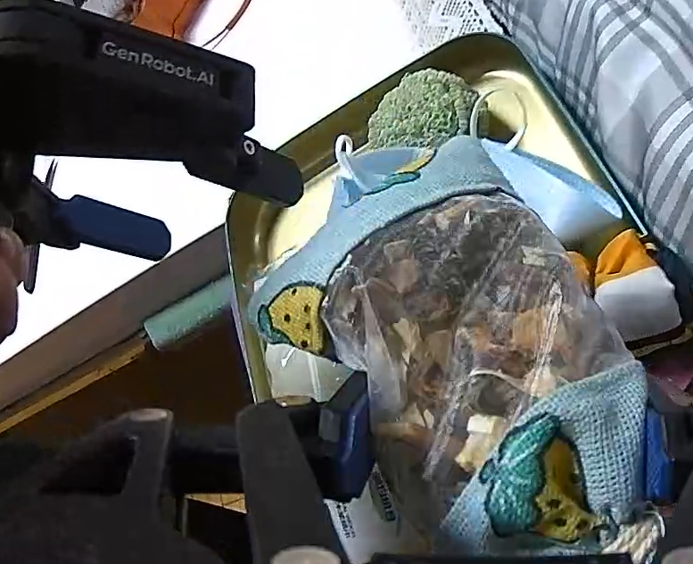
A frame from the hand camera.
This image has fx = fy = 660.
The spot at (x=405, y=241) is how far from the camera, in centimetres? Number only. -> 12.8
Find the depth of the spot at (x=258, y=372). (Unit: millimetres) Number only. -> 335
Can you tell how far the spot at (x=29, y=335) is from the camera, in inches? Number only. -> 21.7
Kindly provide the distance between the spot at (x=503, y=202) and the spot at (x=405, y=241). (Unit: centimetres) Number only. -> 2.1
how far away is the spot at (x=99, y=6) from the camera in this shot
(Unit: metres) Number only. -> 0.549
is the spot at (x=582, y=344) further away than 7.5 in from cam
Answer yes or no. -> No.
